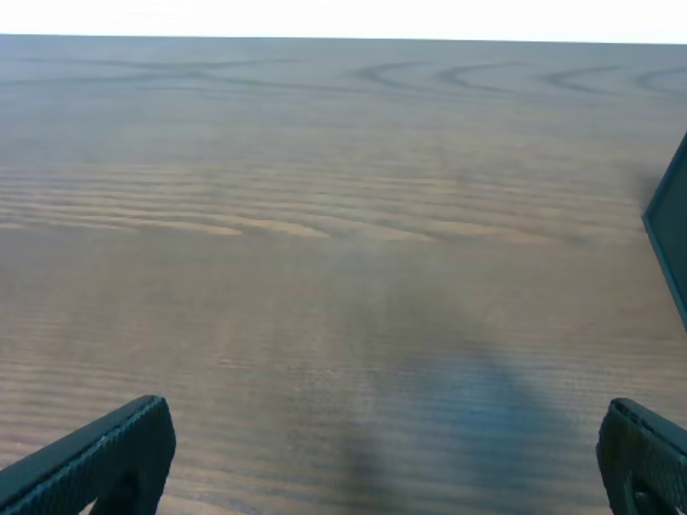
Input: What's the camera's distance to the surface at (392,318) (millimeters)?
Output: 273 millimeters
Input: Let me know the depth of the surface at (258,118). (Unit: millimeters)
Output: 443 millimeters
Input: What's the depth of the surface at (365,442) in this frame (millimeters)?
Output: 224 millimeters
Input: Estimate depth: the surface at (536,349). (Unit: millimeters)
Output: 251 millimeters
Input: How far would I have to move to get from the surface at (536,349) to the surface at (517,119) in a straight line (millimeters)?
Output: 252 millimeters
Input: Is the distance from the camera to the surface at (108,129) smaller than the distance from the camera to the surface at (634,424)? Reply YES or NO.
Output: NO
